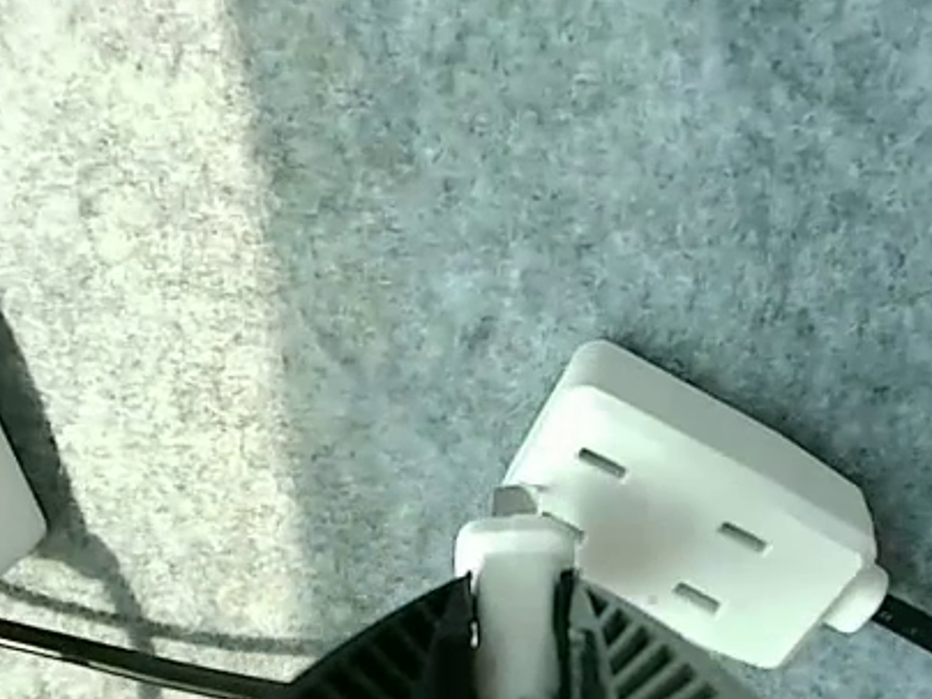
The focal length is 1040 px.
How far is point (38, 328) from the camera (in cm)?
17.3
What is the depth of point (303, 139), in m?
0.153
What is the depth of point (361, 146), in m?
0.152
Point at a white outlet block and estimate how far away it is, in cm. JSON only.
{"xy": [716, 513], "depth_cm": 14.2}
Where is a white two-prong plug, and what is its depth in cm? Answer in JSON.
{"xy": [515, 568], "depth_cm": 13.3}
